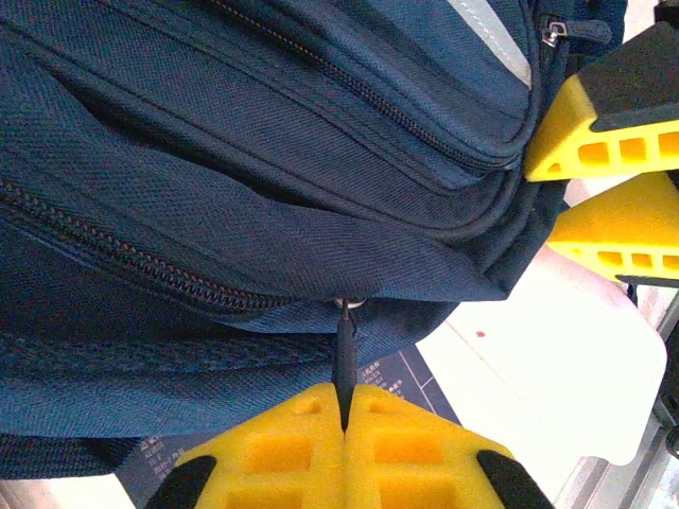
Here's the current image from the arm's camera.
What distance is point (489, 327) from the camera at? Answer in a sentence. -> I'd say 0.221 meters.
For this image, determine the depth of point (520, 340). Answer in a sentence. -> I'd estimate 0.224 meters.
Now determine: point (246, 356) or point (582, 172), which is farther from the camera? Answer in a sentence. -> The farther one is point (582, 172).
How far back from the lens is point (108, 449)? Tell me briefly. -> 0.133 meters or so.
